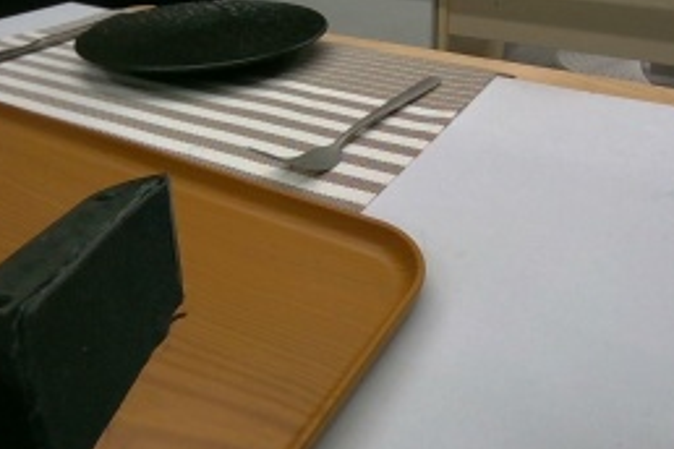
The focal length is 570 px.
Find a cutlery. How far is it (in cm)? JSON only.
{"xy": [317, 160], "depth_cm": 32.4}
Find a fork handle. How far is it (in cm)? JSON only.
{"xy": [429, 84], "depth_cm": 42.1}
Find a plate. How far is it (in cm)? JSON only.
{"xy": [184, 37], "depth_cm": 51.0}
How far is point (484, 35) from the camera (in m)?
1.540
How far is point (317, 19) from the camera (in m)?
0.509
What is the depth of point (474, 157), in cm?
32.8
